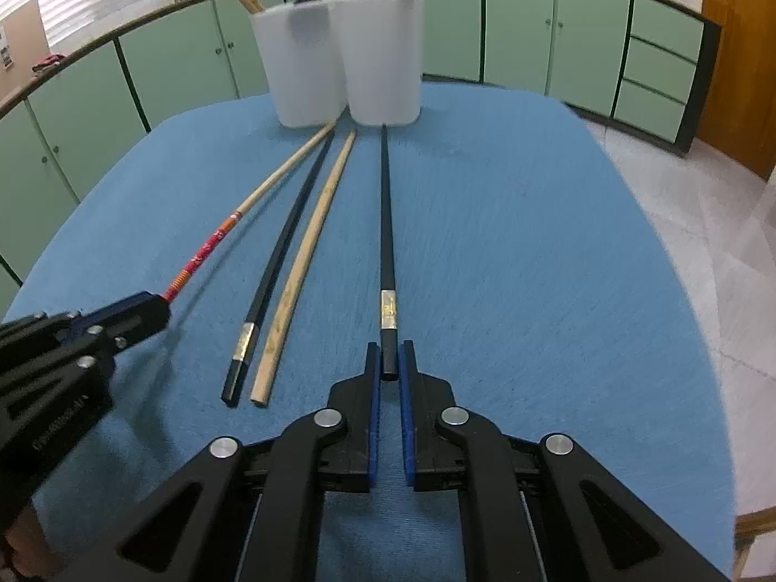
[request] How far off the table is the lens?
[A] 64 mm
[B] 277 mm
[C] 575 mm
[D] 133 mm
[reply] [D] 133 mm
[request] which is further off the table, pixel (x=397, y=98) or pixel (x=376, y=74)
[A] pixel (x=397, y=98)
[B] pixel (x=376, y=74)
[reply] [B] pixel (x=376, y=74)
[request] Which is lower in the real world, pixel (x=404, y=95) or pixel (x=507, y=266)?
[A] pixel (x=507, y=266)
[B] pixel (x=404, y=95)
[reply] [A] pixel (x=507, y=266)
